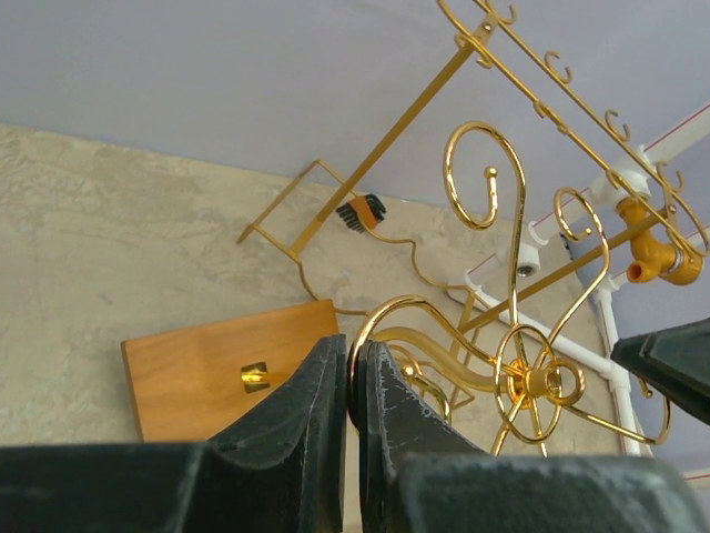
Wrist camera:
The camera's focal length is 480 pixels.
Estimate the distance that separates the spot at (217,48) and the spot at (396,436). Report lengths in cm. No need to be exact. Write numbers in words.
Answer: forty-eight centimetres
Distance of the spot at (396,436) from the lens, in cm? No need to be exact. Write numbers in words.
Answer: seven centimetres
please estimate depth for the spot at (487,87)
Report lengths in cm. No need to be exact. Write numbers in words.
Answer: fifty-eight centimetres
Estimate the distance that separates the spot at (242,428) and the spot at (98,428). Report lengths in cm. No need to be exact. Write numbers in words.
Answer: forty centimetres
